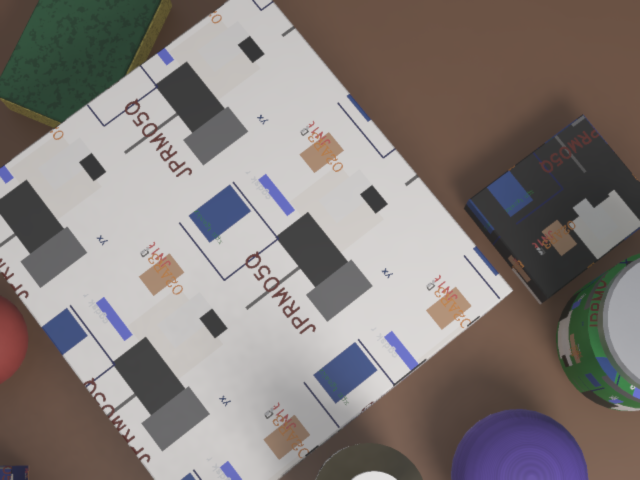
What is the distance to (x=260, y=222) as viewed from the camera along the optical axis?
1.933 ft

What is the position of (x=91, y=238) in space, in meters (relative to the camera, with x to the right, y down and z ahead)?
(-0.122, -0.001, 0.588)

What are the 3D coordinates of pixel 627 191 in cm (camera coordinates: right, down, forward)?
(18.1, -2.9, 64.8)

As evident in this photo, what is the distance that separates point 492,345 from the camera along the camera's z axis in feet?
2.155

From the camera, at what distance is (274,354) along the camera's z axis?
57.6 cm

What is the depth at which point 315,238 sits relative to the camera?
1.928 feet

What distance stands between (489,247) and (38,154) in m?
0.270

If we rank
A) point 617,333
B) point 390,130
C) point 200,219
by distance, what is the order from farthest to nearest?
point 390,130, point 200,219, point 617,333

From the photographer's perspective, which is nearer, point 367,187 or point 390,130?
point 367,187

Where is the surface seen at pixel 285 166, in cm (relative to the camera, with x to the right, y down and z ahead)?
(-1.9, -4.0, 59.5)

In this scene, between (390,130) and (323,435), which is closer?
(323,435)

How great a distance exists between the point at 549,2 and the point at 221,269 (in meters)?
0.282

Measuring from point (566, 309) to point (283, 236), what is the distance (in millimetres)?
177

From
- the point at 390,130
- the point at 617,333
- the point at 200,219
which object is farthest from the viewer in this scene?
the point at 390,130

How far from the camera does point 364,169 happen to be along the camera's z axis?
59.5 centimetres

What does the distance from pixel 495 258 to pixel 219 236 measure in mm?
179

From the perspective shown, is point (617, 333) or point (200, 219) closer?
point (617, 333)

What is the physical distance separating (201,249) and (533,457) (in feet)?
0.673

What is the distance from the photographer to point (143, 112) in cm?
60.1

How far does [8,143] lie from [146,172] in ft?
0.439

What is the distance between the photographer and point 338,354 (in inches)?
22.67

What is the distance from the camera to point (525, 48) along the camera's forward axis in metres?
0.692

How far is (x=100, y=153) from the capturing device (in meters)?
0.597
